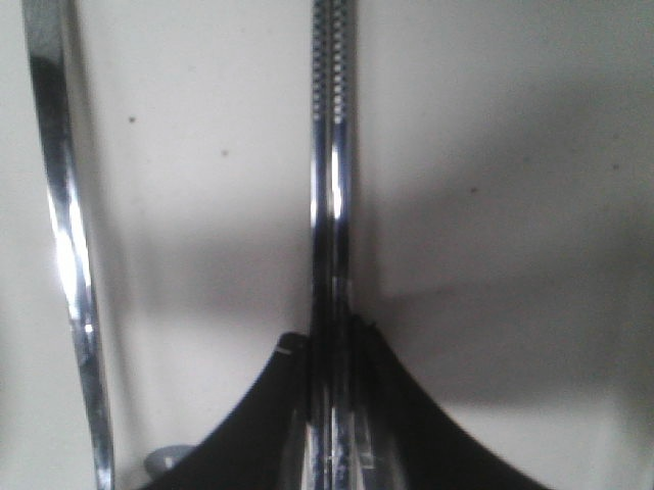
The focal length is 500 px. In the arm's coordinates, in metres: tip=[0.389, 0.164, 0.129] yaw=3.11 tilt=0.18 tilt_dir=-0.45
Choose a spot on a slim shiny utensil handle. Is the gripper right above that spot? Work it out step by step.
Slim shiny utensil handle: at (46, 22)
Spot straight below the gripper: (339, 362)
Offset right in the picture ≈ -0.058 m
Offset up in the picture ≈ 0.077 m
Picture right, in the arm's axes = (cos(yaw), sin(yaw)) = (cos(3.11), sin(3.11)) = (-1.000, 0.032)
Picture up, in the arm's axes = (-sin(yaw), cos(yaw)) = (-0.032, -1.000)
Move = offset right × picture right + offset up × picture up = -0.058 × (-1.000, 0.032) + 0.077 × (-0.032, -1.000) = (0.056, -0.079) m
New position = tip + move = (0.389, 0.164) + (0.056, -0.079) = (0.445, 0.085) m
Length of the move = √(0.056² + (-0.079)²) = 0.097 m
Lined up (within 0.02 m)? 0.097 ≥ 0.02, so no
